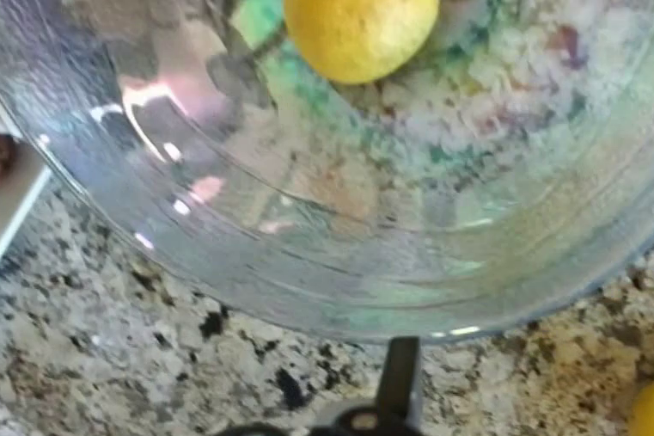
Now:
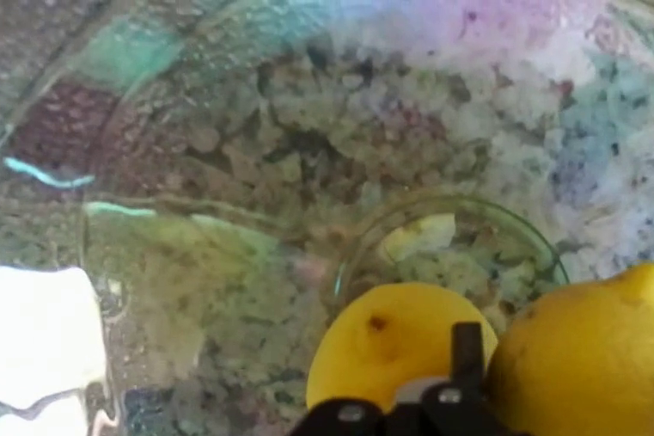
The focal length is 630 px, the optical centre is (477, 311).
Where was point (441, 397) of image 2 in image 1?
on the gripper
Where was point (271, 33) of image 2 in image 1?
out of view
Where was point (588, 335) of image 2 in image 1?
out of view
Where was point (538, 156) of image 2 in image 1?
out of view
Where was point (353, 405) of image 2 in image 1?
on the gripper
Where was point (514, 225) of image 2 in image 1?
out of view
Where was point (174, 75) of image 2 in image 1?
out of view
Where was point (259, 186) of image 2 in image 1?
out of view
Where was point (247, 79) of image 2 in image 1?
out of view
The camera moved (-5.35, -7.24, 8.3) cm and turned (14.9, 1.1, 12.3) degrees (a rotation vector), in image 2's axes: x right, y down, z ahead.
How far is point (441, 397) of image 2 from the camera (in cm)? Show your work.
Same point in image 1: it moves with the camera, so can't triangulate
Depth by eye ≈ 12.3 cm
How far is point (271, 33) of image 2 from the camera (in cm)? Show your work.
Same point in image 1: out of view, so can't triangulate
Depth by eye ≈ 21.4 cm
